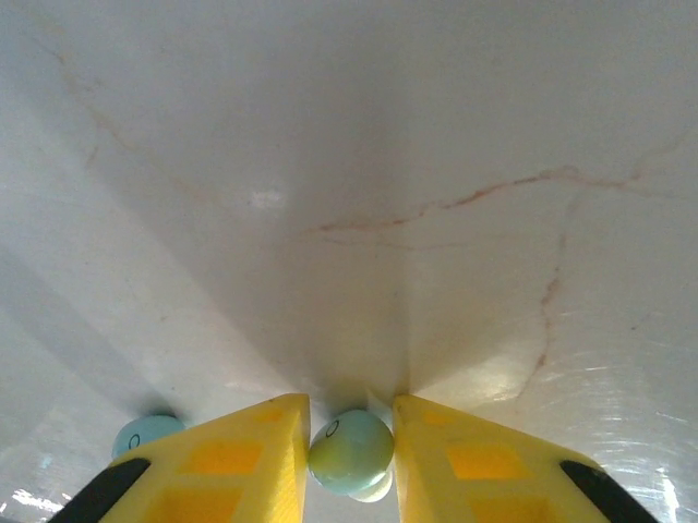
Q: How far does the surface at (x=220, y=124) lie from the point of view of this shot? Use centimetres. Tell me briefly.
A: Close to 6 centimetres.
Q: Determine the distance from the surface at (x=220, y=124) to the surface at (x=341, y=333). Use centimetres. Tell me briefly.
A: Roughly 4 centimetres in a straight line.
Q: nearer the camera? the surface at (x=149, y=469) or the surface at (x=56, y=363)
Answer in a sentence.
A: The surface at (x=149, y=469) is nearer.
